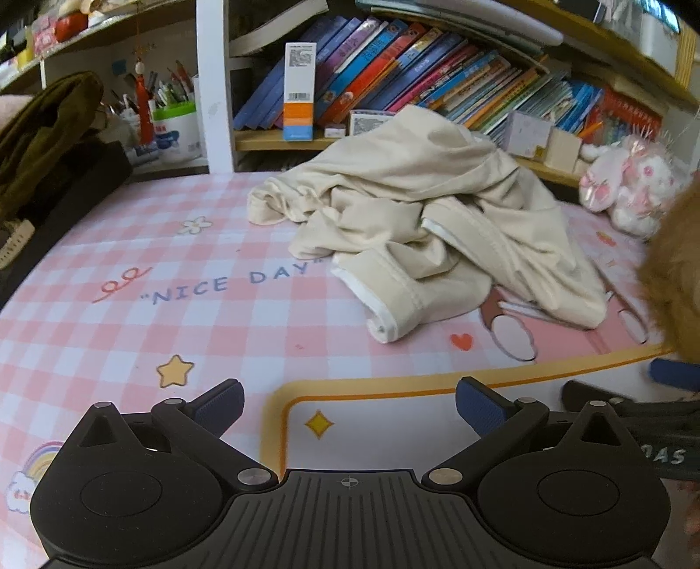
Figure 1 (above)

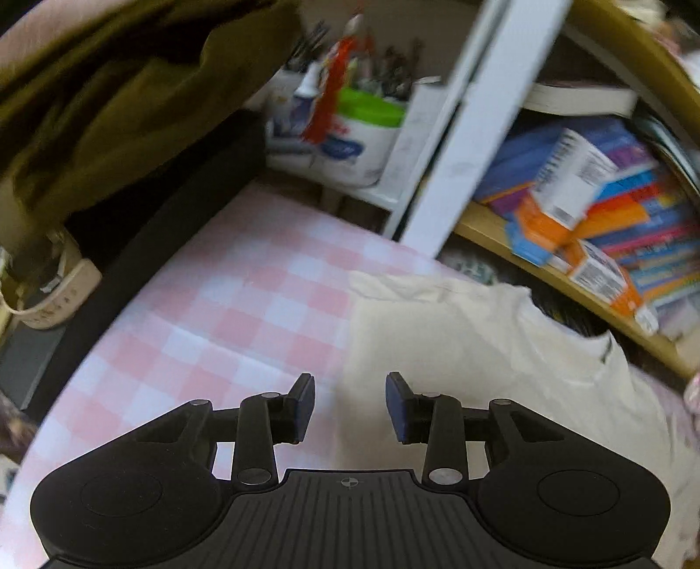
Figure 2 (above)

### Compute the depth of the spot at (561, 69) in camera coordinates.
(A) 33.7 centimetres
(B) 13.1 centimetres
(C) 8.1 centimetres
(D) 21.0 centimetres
D

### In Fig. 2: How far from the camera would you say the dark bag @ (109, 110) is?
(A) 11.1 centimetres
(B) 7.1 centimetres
A

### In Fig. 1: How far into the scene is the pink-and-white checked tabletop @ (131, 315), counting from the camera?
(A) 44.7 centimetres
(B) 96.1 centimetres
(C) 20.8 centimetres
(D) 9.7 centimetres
C

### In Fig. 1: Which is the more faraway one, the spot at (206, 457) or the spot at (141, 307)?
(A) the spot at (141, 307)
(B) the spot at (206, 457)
A

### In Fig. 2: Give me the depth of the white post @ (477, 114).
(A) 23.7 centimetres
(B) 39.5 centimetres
A

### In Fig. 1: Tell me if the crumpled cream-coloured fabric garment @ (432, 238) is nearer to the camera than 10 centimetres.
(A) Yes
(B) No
B

